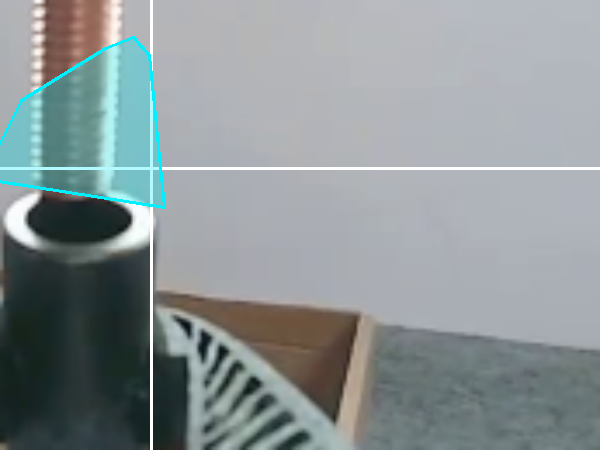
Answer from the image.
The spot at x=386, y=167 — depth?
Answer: 44.6cm
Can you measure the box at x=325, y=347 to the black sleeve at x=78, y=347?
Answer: 26.5cm
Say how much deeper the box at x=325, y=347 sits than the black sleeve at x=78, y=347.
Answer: 26.1cm
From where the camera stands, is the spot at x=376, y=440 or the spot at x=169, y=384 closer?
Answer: The spot at x=169, y=384
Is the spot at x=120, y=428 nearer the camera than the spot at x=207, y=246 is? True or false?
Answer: True
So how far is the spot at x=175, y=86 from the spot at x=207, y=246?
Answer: 8.6cm
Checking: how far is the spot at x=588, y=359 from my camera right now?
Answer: 48.3cm
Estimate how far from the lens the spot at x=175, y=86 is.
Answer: 43.8cm
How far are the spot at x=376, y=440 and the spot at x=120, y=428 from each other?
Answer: 31.6cm
